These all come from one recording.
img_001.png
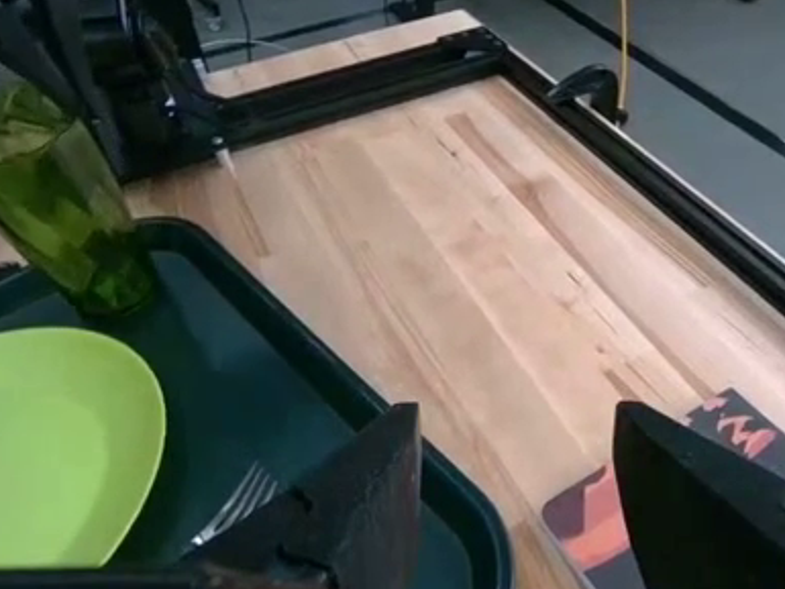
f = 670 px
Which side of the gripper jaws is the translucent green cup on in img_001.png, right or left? left
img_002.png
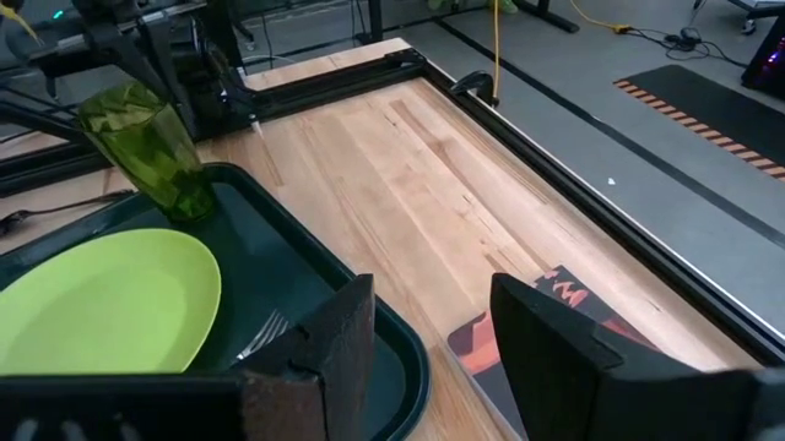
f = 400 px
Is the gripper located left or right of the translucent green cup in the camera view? right
